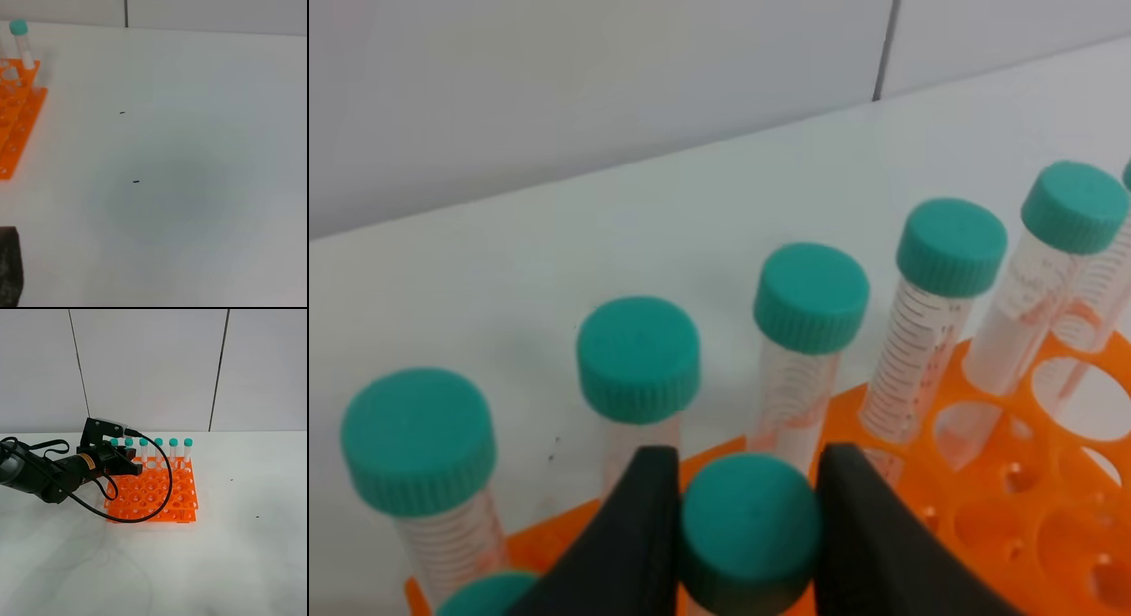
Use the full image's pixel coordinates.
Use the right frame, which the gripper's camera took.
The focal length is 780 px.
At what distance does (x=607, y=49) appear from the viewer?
37.2 cm

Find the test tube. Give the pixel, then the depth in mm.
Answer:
(748, 524), 102 mm

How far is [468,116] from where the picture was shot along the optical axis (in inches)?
14.10

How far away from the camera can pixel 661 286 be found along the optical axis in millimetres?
357

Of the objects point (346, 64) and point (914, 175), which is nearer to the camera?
point (346, 64)

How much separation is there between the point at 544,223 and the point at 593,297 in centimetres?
5.8

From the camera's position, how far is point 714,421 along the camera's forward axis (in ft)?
0.989

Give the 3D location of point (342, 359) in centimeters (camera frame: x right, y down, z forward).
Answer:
(-14.7, 2.2, 30.9)

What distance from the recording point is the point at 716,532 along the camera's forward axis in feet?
0.331

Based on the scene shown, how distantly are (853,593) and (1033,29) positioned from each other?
53.8 centimetres

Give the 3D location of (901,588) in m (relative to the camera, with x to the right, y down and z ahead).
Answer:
(0.018, 0.027, 0.075)

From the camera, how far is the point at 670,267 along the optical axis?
36.6 cm

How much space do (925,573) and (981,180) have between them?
389 millimetres

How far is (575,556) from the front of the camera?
0.082m

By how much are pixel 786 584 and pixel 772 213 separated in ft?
1.029

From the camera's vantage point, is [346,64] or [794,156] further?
[794,156]

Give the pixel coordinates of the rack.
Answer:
[1035, 515]

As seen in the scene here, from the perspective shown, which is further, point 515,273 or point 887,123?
point 887,123

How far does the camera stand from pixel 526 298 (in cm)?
34.4
